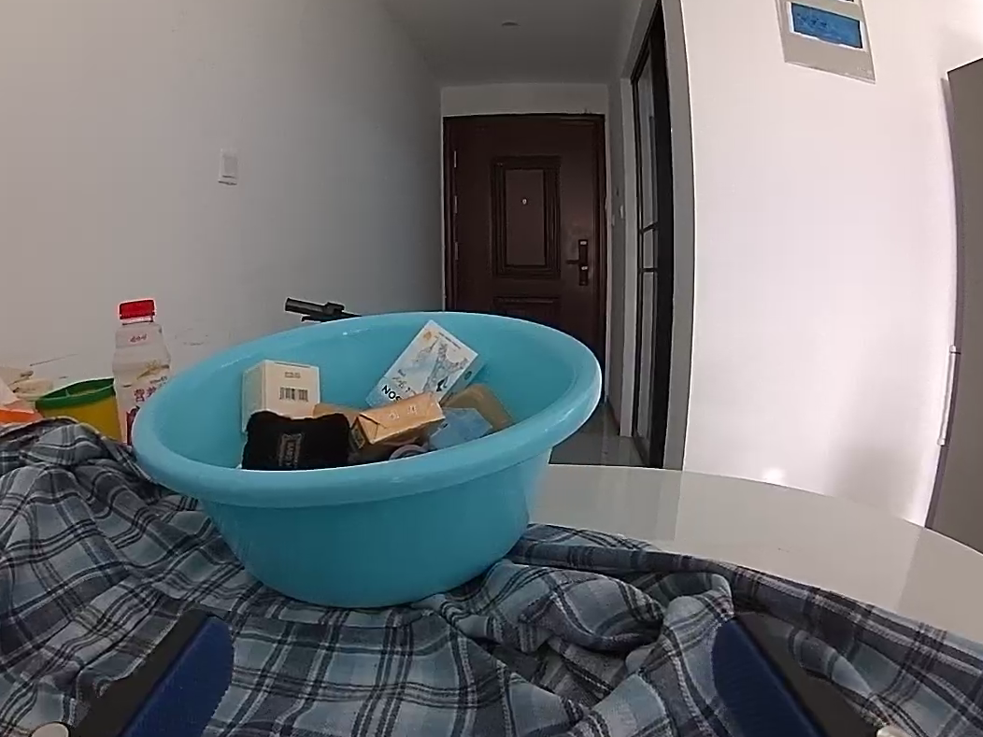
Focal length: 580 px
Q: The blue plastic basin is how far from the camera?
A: Approx. 0.281 metres
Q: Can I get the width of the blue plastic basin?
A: Approx. 0.197 metres
